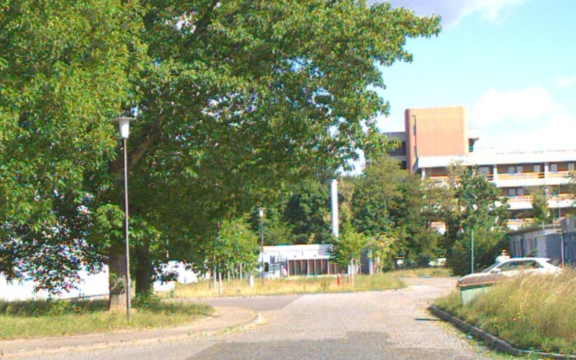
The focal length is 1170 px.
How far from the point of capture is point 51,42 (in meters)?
22.5

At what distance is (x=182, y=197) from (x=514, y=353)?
19.8 meters

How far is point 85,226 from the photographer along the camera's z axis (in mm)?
38473

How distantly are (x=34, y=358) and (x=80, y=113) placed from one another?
17.0 ft

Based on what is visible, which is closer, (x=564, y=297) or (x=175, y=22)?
(x=564, y=297)

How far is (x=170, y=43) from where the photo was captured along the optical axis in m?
36.9

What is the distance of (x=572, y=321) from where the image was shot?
20.3m

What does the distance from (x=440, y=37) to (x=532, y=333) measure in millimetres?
14479

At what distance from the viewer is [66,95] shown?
2417 cm

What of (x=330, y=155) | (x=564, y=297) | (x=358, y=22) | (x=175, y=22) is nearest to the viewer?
(x=564, y=297)

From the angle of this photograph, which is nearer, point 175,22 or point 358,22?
point 358,22

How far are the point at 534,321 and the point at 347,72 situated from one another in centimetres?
1876

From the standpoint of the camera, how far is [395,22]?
33.7 meters

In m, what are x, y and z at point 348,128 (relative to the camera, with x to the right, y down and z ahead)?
(1.80, -1.47, 35.64)

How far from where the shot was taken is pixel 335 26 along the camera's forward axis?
3359 cm

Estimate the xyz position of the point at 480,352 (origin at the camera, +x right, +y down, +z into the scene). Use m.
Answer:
(3.46, 2.95, 21.07)

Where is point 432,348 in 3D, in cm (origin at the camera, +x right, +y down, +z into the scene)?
(270, 302, 2200)

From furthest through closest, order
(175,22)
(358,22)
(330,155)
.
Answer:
(175,22) → (330,155) → (358,22)

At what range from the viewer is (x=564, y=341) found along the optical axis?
779 inches

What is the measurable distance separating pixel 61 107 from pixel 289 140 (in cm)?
1202

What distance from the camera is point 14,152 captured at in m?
24.4

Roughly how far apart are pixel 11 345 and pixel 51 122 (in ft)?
17.0
